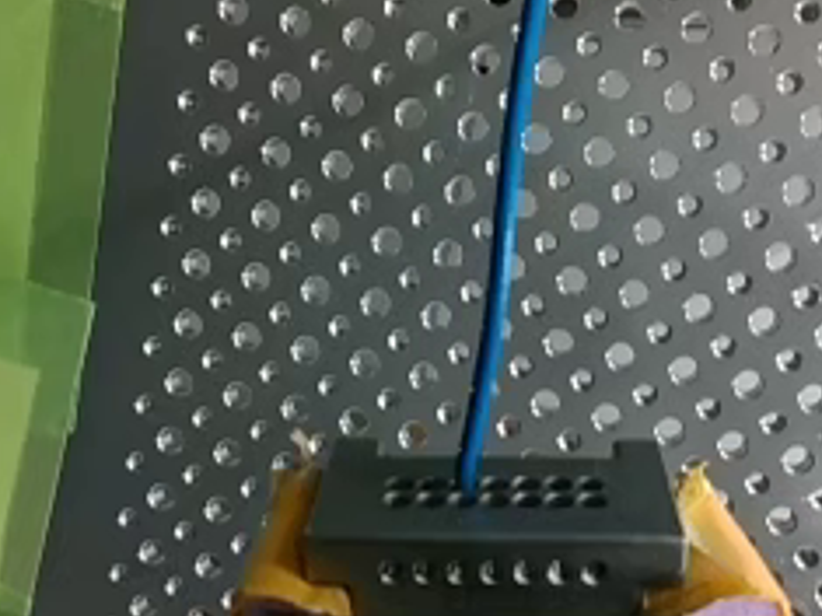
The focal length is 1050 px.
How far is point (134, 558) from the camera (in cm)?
36.1
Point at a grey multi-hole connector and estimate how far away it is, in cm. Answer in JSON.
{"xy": [543, 547], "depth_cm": 11.6}
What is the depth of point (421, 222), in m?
0.331
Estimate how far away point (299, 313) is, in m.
0.340
